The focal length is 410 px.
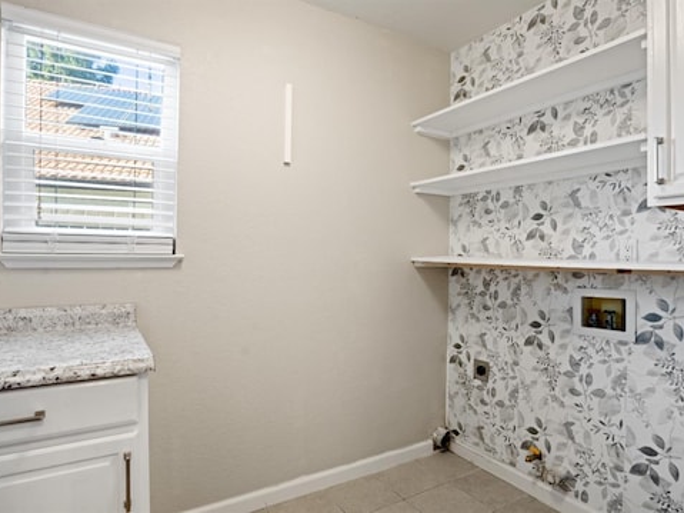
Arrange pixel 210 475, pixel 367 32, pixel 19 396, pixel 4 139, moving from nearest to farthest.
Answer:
pixel 19 396 → pixel 4 139 → pixel 210 475 → pixel 367 32

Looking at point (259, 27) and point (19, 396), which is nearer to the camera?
point (19, 396)

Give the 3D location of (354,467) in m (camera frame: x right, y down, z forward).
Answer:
(0.07, 1.12, 2.19)

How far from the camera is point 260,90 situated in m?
1.93

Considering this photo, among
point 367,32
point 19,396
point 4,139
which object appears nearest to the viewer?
point 19,396

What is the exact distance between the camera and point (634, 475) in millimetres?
1632

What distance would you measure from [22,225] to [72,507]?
3.25 ft

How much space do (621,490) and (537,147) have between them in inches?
61.9

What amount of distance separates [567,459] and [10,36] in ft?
9.28

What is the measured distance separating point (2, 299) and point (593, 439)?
2.41 metres

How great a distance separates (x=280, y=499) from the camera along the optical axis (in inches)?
78.2

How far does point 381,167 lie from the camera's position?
90.1 inches

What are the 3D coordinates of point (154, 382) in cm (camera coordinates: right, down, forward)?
(-77, 52, 172)

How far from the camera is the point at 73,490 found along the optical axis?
109 cm

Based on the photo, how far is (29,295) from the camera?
1.53 m

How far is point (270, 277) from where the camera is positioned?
197 cm

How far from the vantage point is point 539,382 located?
79.0 inches

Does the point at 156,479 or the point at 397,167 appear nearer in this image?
the point at 156,479

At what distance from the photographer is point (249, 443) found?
6.29 feet

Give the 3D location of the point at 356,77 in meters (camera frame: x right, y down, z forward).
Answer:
(0.08, -0.96, 2.20)

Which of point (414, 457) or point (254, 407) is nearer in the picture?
point (254, 407)

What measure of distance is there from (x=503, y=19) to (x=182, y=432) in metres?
2.55

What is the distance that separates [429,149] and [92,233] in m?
1.79
